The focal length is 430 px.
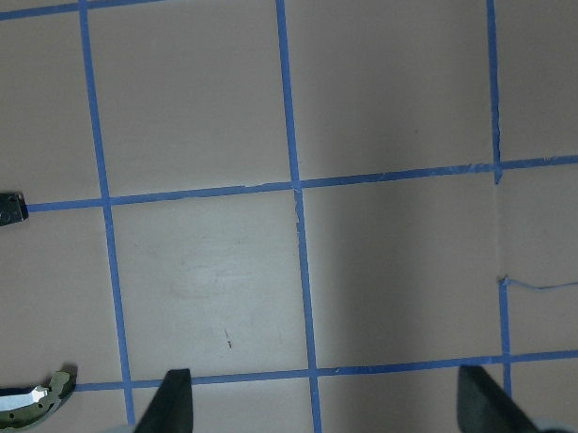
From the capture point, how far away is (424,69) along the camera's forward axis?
513 millimetres

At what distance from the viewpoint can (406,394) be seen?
549 millimetres

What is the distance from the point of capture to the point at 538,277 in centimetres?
53.0

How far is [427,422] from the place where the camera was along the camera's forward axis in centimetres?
55.1

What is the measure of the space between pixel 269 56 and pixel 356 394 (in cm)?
43.2

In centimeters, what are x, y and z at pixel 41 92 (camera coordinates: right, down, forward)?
(-30.3, -15.2, 53.2)

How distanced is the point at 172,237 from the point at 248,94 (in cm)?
19.9

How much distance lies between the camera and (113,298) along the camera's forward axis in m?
0.553

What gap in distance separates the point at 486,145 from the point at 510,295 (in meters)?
0.187

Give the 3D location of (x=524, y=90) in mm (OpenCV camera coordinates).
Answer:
(278, -149, 511)

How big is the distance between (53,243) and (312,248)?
0.327 meters

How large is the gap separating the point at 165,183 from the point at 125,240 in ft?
0.293

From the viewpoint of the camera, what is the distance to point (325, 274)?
0.540m

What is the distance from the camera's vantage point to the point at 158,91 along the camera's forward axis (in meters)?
0.527

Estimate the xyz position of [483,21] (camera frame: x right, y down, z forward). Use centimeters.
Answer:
(22.7, -22.8, 50.6)

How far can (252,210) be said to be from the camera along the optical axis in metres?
0.536

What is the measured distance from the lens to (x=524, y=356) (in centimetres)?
53.9

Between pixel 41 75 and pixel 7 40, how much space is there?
59 mm
